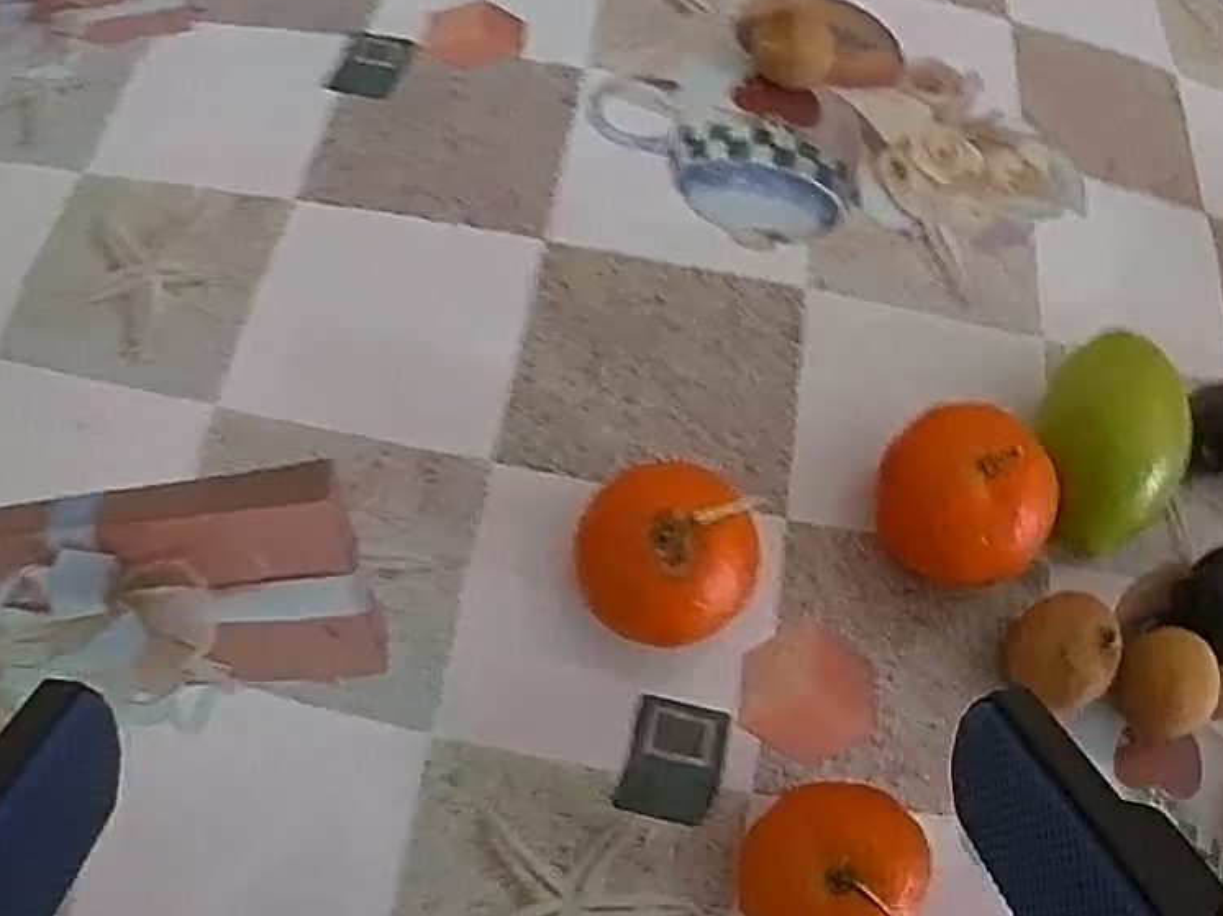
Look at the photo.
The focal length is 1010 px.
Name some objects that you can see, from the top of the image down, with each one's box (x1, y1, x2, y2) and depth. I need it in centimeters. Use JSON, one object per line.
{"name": "brown round fruit", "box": [1002, 592, 1123, 718], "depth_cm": 18.1}
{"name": "brown round fruit", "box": [1112, 628, 1220, 744], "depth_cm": 18.0}

